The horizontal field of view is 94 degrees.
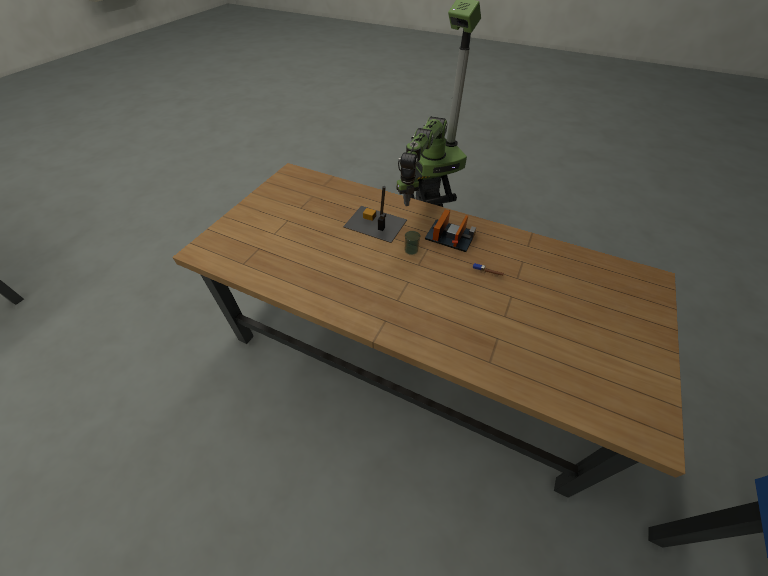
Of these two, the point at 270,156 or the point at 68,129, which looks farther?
the point at 68,129

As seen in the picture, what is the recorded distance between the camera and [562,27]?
19.040ft

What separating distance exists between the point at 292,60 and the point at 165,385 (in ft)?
18.08

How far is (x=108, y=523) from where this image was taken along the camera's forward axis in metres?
1.70

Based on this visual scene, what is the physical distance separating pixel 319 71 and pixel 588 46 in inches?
172.27

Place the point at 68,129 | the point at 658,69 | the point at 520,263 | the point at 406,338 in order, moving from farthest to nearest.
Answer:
the point at 658,69 > the point at 68,129 > the point at 520,263 > the point at 406,338

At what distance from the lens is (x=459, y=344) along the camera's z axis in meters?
1.43

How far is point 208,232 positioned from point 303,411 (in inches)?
43.57

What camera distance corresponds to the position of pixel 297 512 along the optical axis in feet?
5.65

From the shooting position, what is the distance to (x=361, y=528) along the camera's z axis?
1.68m

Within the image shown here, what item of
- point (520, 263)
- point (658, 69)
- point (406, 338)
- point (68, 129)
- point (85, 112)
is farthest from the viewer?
point (658, 69)

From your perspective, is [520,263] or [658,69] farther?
[658,69]

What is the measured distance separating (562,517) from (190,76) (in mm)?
6644

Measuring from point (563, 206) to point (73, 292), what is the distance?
403.3 cm

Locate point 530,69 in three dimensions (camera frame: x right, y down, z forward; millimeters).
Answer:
(2229, -3324, 5441)

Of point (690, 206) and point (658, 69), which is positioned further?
point (658, 69)

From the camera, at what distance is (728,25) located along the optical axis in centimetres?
500.7

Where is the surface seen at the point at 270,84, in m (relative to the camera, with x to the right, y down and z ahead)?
(-1.611, -2.888, 5.076)

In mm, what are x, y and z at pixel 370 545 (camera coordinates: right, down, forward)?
(-62, 1180, 1639)

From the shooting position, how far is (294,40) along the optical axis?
6345mm

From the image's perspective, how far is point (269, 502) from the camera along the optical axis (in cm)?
175.0

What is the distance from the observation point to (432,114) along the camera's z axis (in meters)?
4.46

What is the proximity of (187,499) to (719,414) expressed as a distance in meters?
2.90
